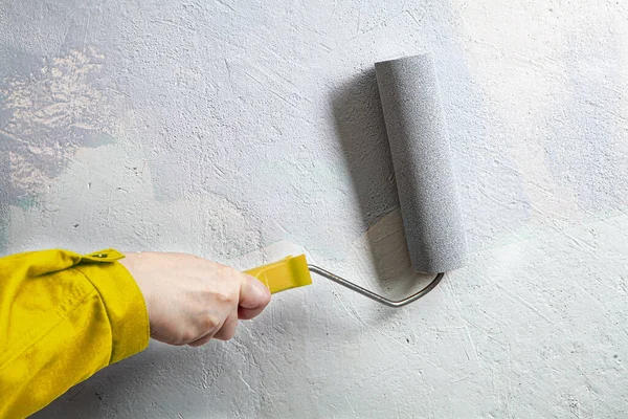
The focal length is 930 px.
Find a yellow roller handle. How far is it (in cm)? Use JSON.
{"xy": [284, 273], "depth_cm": 82.0}
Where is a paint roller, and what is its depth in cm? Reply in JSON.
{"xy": [411, 181], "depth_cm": 83.7}
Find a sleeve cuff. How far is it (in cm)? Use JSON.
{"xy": [119, 305], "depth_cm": 69.5}
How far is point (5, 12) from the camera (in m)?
0.86
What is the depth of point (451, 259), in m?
0.84
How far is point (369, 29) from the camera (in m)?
0.87
